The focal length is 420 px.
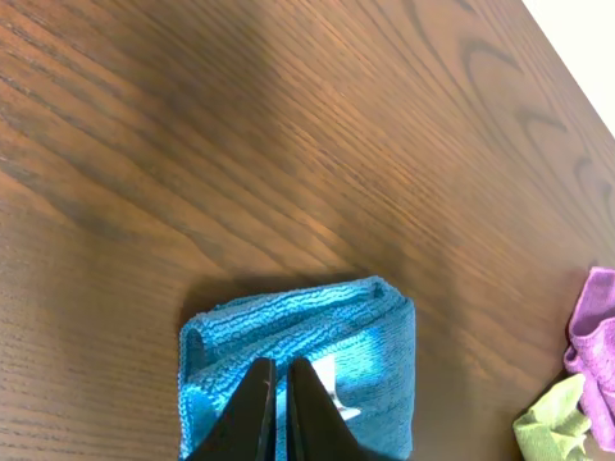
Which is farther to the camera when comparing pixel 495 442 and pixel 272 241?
pixel 495 442

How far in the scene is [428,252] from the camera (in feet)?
1.07

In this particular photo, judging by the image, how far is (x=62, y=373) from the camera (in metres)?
0.17

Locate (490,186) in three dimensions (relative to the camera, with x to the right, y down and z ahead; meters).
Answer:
(0.161, -0.039, 0.380)

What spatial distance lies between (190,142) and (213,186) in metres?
0.02

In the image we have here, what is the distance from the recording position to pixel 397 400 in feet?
0.80

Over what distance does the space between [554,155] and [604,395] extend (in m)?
0.27

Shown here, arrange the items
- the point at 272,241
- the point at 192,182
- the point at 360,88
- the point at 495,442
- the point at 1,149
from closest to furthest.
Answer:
the point at 1,149 → the point at 192,182 → the point at 272,241 → the point at 360,88 → the point at 495,442

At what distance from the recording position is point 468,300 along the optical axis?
361mm

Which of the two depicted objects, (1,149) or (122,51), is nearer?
(1,149)

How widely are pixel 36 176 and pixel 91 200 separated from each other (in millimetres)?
23

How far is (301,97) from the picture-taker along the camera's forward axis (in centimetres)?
24.7

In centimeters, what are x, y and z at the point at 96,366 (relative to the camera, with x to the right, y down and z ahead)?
(-9.3, 6.0, 17.6)

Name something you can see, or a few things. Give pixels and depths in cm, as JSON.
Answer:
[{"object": "cloth", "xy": [301, 336], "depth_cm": 19.5}]

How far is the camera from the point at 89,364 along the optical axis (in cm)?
17.4

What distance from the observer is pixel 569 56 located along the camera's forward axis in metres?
0.48

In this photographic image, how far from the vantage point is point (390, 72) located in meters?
0.30

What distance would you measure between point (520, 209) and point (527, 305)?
9.7cm
